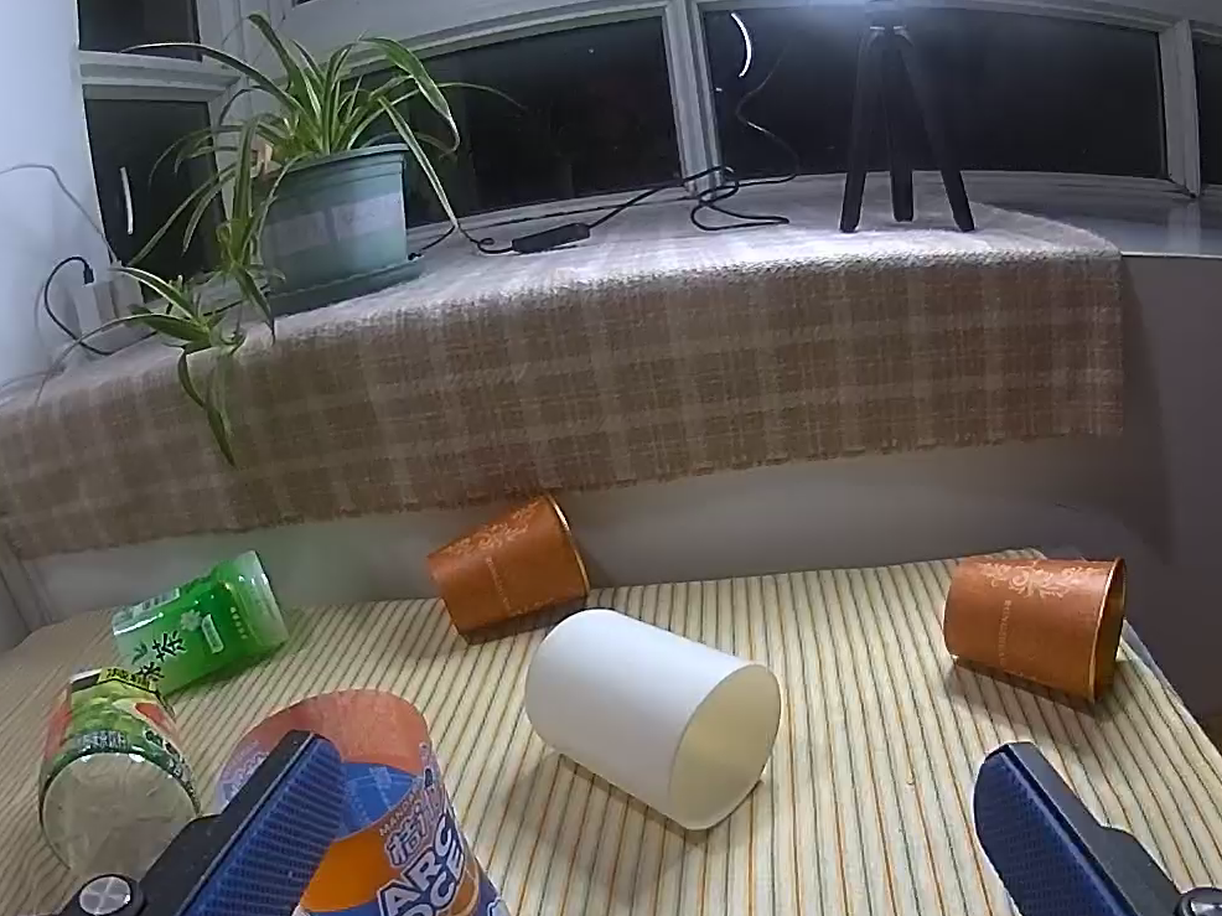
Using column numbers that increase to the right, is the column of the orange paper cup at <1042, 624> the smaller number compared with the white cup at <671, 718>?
No
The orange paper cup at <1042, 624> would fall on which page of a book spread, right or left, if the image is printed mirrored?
Left
